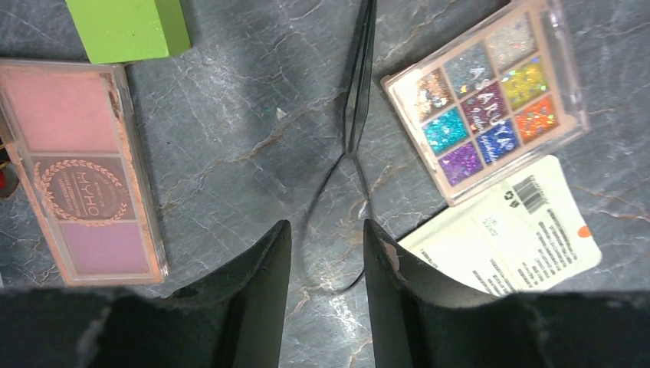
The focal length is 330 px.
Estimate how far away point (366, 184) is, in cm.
16.3
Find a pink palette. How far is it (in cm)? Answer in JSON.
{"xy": [68, 132], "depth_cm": 12.6}
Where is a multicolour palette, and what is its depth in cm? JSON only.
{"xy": [486, 100], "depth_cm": 13.9}
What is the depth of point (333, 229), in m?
0.174
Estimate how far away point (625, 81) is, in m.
0.152
